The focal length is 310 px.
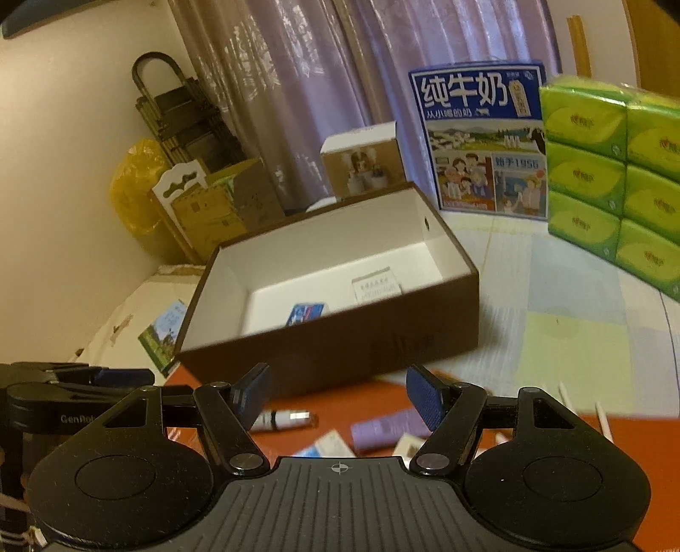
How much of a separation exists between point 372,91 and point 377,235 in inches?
40.83

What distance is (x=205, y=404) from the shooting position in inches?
3.18

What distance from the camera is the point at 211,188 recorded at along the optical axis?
1124 millimetres

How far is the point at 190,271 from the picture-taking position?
1.40 meters

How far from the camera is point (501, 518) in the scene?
0.125ft

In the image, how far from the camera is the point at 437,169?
0.53 metres

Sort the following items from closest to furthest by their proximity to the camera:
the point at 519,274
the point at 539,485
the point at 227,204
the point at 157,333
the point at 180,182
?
the point at 539,485
the point at 519,274
the point at 157,333
the point at 227,204
the point at 180,182

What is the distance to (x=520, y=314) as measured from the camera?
0.36 meters

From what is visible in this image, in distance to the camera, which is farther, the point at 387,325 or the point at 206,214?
the point at 206,214

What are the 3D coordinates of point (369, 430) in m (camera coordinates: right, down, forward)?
(0.030, 0.136, 0.293)

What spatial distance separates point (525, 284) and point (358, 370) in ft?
0.86

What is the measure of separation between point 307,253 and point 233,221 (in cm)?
78.6

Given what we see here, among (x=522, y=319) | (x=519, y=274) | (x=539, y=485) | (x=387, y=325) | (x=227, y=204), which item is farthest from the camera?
(x=227, y=204)

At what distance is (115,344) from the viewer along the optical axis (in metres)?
1.17

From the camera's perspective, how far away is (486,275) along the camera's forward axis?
43.1 cm

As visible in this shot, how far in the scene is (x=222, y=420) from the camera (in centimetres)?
7.3

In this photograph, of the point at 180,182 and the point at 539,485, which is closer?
the point at 539,485

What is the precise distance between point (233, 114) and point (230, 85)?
193mm

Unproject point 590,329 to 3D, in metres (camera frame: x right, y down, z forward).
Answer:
(0.309, 0.044, 0.301)

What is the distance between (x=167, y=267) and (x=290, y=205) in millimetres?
867

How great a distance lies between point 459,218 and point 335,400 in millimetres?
404

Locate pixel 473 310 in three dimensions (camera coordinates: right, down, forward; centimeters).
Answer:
(13.7, 1.7, 30.6)

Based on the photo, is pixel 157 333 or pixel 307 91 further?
pixel 307 91
